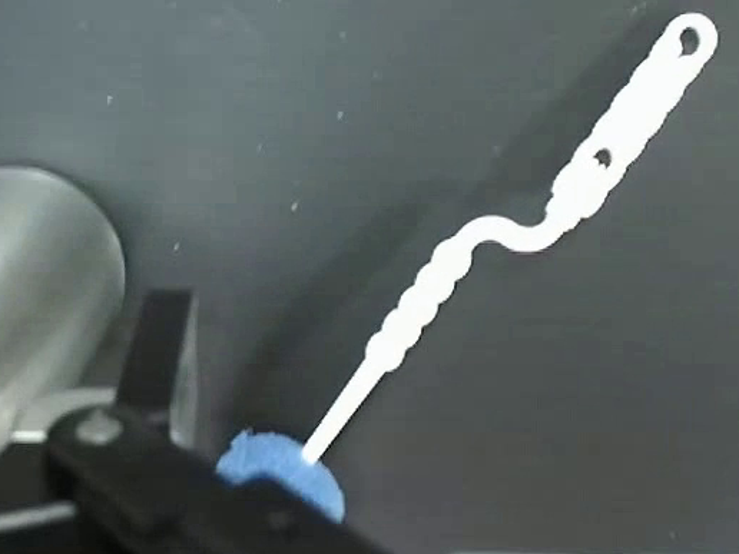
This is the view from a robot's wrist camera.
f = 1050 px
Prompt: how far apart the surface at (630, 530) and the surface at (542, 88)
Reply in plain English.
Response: Roughly 8.9 inches in a straight line.

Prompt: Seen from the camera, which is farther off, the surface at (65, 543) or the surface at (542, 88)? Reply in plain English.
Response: I'd go with the surface at (542, 88).

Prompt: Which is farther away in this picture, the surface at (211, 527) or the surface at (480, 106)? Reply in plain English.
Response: the surface at (480, 106)

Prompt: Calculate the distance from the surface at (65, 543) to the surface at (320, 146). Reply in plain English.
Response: My estimate is 14.4 inches.

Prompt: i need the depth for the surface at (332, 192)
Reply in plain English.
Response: Around 18.7 inches.

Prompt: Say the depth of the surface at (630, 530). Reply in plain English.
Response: About 21.2 inches.

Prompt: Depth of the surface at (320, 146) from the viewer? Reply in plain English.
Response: Depth: 18.4 inches.

